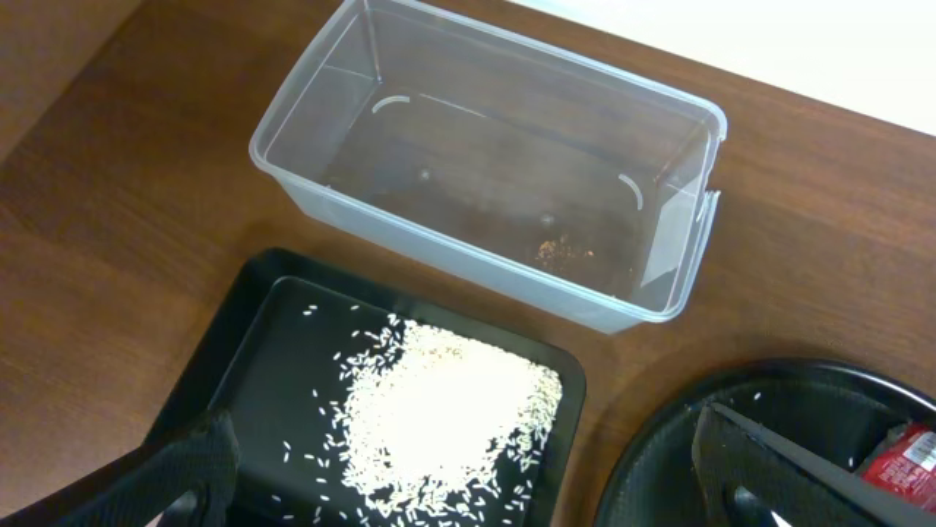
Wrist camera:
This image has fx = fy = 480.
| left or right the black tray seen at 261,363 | left |
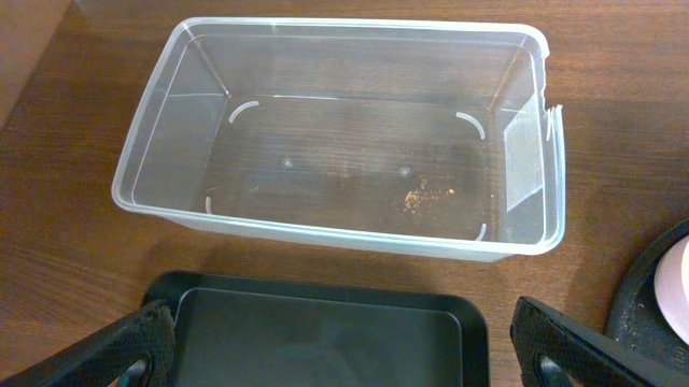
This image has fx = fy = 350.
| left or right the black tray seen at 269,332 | left |
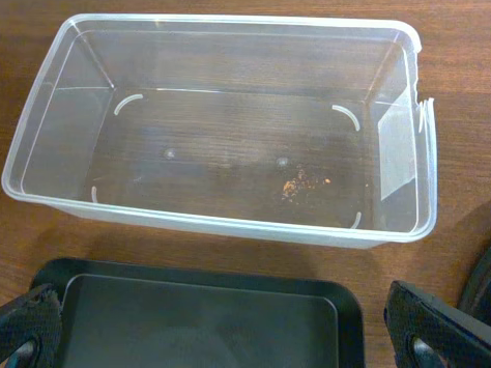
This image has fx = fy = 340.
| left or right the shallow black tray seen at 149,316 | left |
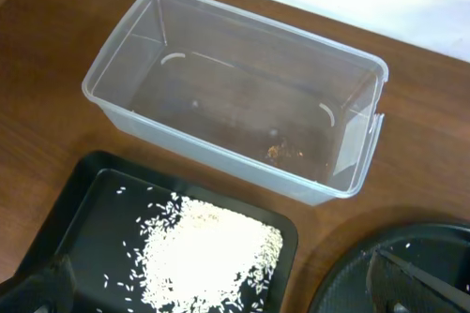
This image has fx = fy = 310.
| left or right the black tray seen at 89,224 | left |
